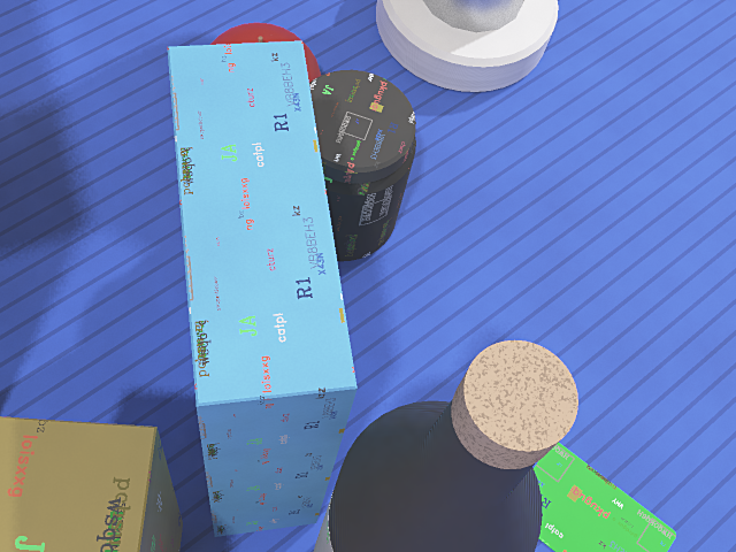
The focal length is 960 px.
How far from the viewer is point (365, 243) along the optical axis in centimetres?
57.5

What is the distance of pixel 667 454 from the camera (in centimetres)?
56.4

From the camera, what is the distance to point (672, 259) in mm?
625

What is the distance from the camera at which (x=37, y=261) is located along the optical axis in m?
0.573

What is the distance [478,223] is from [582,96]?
136mm

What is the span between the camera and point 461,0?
2.044ft

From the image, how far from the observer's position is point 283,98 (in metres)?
0.380

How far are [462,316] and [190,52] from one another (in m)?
0.267

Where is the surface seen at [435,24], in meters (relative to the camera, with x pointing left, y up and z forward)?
(-0.045, 0.169, 0.645)

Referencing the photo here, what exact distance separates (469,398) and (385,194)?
0.979 ft

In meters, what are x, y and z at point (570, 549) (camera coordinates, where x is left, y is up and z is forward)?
(-0.113, -0.152, 0.532)

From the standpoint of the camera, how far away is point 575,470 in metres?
0.552

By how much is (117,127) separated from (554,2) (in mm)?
311

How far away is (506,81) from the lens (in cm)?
66.1

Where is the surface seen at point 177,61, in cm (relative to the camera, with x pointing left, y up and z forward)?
(7.6, 8.6, 38.3)

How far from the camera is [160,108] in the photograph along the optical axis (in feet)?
2.073

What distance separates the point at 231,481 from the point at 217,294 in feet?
0.367
